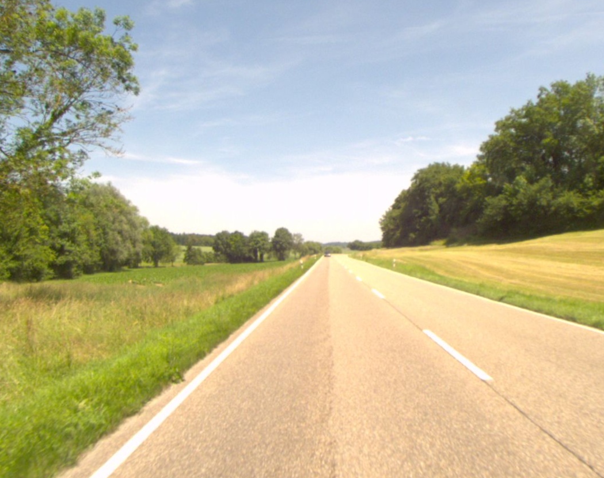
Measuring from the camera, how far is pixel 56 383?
9603 millimetres

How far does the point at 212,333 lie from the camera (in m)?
10.6

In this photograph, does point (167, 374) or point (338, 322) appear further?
point (338, 322)

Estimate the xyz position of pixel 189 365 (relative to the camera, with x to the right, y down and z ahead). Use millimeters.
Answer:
(-1644, 1895, 7799)

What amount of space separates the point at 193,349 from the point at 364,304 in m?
9.01

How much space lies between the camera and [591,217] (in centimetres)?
7602

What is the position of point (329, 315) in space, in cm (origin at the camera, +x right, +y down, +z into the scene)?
(81, 212, 1430)

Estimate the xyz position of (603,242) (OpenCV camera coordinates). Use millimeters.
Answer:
(27816, 412, 46830)

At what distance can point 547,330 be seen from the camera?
1131 centimetres

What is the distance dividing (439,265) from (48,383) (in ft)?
137

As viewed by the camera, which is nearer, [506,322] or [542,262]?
[506,322]

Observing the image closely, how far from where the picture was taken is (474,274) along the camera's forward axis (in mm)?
37535

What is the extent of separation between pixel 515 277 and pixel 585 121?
57178mm

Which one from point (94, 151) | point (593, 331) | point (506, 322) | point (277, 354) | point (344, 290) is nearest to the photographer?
point (277, 354)

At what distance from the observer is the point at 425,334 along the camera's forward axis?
10.7 m

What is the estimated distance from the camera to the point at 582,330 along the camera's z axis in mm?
11198

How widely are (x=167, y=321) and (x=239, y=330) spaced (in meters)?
6.26

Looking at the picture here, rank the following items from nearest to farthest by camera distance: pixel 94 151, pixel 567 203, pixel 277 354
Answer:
pixel 277 354
pixel 94 151
pixel 567 203

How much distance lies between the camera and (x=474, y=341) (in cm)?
979

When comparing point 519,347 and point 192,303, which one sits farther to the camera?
point 192,303

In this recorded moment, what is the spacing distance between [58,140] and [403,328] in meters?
22.2

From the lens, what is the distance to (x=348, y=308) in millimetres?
15857

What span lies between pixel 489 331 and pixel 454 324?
50.9 inches
